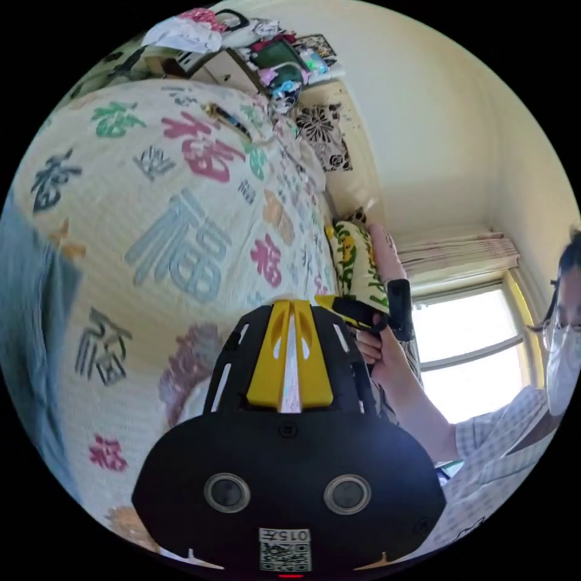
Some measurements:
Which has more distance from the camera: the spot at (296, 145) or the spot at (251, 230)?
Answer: the spot at (296, 145)
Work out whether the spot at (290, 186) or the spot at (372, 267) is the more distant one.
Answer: the spot at (372, 267)
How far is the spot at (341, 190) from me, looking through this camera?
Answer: 183 cm
